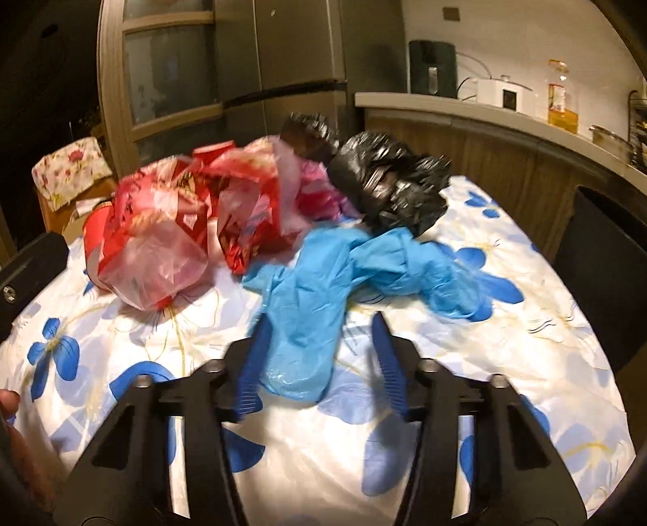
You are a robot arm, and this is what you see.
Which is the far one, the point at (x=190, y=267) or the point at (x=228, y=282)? point at (x=228, y=282)
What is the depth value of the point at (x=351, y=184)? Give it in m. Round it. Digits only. 0.16
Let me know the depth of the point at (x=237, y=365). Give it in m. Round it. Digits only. 0.08
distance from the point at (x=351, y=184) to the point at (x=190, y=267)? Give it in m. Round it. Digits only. 0.13
